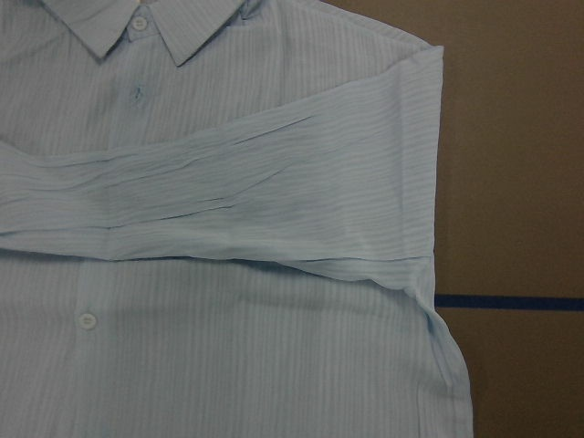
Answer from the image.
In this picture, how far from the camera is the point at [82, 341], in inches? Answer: 12.4
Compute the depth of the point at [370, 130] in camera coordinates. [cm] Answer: 34.6
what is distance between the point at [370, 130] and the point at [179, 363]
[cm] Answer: 23.5
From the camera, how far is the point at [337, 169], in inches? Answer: 13.4
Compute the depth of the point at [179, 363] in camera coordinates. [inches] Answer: 12.3
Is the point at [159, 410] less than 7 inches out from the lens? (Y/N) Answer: N
